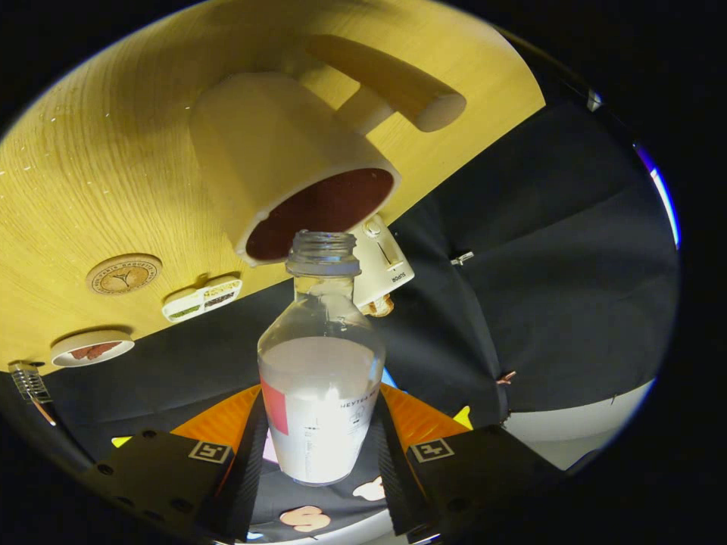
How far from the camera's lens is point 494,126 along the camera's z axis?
15.11 inches

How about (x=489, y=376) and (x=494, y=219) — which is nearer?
(x=494, y=219)

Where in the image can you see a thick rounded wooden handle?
(393, 79)

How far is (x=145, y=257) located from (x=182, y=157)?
0.138 m

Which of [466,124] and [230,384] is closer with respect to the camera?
[466,124]

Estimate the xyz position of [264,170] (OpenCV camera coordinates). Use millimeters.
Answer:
(-29, -37, 66)

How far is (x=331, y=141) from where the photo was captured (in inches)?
2.67

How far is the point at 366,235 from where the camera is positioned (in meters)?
0.461

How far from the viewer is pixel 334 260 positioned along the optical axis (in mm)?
94

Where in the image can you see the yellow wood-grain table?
[82, 197]

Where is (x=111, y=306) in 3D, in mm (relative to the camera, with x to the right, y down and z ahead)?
(-323, 47, 193)

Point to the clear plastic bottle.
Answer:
(321,378)

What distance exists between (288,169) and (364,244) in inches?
15.31

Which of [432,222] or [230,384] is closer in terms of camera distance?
[230,384]

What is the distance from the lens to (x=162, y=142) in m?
0.094

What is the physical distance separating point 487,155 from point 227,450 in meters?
1.153

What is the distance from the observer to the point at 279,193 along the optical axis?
65 millimetres

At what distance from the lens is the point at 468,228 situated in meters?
1.015

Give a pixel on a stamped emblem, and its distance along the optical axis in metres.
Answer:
(124, 275), 0.172 metres

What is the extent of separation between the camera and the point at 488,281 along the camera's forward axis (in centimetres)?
104.7

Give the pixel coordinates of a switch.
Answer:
(391,259)

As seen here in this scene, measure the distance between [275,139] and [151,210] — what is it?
0.529ft
